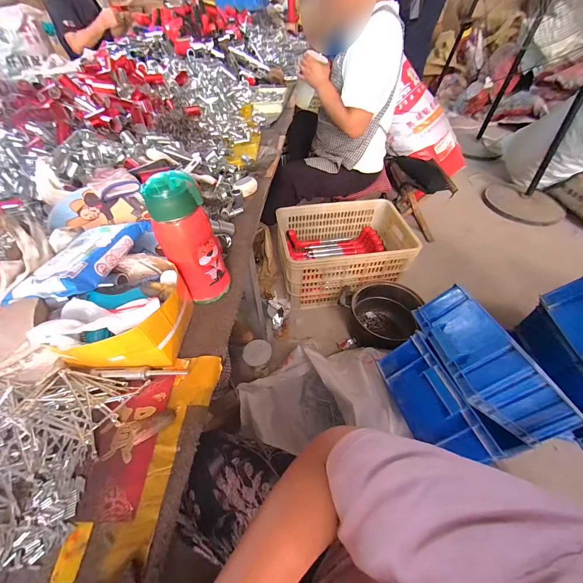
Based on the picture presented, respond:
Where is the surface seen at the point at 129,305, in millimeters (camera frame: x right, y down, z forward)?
(-214, 19, 363)

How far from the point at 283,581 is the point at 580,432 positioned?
0.895m

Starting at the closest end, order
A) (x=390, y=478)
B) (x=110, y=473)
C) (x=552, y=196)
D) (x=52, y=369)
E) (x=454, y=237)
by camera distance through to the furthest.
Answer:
1. (x=390, y=478)
2. (x=110, y=473)
3. (x=52, y=369)
4. (x=454, y=237)
5. (x=552, y=196)

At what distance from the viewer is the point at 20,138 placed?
27.03 inches

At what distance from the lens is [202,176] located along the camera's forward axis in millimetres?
618

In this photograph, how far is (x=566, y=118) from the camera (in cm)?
147.0

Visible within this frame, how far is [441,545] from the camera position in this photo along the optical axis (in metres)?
0.169

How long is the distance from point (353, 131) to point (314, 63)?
30.8 cm

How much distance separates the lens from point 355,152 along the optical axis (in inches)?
46.13

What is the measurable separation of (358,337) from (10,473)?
2.901 feet

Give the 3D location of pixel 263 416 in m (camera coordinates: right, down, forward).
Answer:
(-0.077, 0.347, 0.768)

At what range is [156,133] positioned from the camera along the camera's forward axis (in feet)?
2.441

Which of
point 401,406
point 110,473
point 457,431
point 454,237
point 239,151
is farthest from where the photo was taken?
point 454,237

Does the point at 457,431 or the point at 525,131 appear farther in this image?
the point at 525,131

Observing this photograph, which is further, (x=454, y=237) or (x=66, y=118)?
(x=454, y=237)

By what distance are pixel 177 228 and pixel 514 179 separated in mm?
2408

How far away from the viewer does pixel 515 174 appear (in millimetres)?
1922

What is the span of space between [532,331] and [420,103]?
135.1 cm

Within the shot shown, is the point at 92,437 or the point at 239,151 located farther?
the point at 239,151

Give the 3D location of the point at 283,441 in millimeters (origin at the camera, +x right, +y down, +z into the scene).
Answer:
(-23, 432, 794)

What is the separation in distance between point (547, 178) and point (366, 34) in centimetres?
151.8

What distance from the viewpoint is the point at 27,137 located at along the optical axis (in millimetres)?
700

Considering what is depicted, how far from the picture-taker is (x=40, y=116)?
709 millimetres
